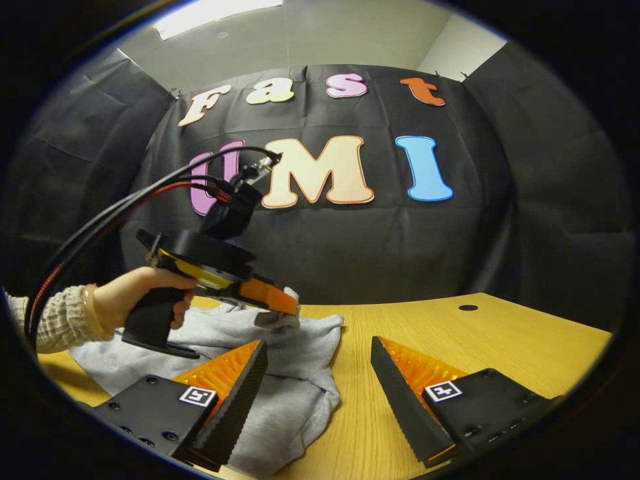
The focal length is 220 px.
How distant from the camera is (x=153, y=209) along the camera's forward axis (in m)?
0.76

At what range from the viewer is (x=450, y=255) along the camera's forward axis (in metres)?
0.64

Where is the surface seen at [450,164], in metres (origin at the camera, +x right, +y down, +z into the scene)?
(0.488, -0.326, 0.647)

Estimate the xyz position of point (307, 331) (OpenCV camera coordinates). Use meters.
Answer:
(-0.023, 0.197, 0.372)

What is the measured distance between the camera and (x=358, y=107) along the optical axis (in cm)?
70.0

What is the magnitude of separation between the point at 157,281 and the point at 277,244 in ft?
1.76

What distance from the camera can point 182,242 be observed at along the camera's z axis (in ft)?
0.48

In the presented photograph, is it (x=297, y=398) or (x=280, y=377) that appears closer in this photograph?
(x=297, y=398)

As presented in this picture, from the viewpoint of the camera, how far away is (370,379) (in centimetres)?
23.1

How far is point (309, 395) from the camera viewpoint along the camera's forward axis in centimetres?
17.9

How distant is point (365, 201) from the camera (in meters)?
0.67

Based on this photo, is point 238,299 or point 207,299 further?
point 207,299

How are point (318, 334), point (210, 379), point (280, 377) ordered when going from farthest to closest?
point (318, 334) > point (280, 377) > point (210, 379)

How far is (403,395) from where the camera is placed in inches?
2.75

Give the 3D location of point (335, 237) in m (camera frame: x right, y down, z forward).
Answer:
(0.050, -0.008, 0.676)

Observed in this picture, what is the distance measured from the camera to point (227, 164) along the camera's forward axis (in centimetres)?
71.5

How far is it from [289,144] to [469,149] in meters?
0.73

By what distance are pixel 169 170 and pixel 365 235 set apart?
0.91m

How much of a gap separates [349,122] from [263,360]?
0.85m

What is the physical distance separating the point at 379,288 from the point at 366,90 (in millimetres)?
944

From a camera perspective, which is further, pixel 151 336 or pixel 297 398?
pixel 297 398

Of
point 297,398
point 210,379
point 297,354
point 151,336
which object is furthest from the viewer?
point 297,354

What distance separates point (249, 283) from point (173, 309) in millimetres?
93
